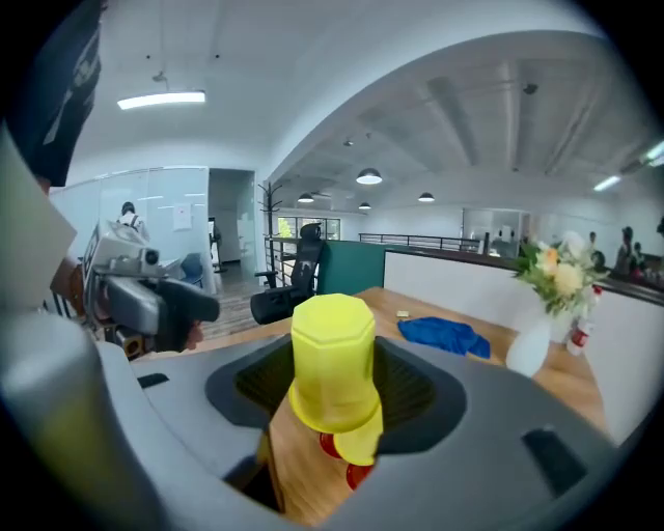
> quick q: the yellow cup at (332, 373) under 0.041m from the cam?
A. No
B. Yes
A. No
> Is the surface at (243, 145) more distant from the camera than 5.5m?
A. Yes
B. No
B. No
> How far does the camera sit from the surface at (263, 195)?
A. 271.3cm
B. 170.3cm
A. 271.3cm
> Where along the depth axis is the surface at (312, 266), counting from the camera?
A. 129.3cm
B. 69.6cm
A. 129.3cm
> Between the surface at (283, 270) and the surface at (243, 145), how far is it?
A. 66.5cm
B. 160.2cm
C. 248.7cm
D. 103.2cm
C. 248.7cm
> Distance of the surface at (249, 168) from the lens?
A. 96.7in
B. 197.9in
A. 96.7in
